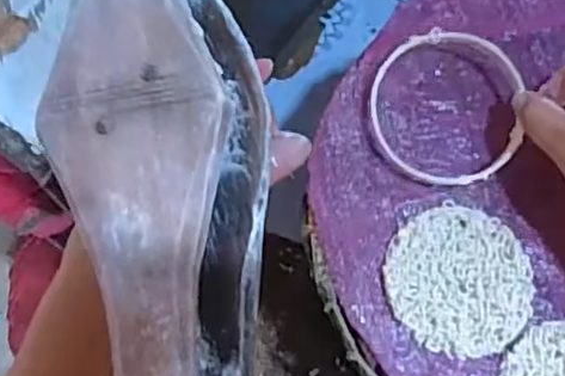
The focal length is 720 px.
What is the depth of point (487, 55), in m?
0.41
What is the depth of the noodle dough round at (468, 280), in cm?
39.5
